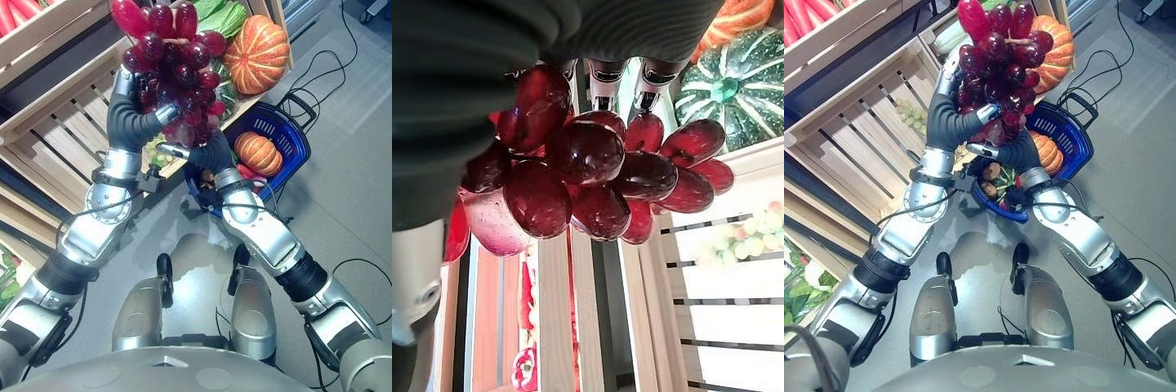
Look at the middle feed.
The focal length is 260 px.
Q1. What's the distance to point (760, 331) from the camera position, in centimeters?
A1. 43.5

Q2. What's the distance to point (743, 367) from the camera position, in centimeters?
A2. 43.9

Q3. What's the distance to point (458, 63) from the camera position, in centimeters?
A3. 5.1

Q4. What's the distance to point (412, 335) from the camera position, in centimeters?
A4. 7.9

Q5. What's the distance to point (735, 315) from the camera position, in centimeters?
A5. 46.3

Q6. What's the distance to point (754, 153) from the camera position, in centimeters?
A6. 39.0

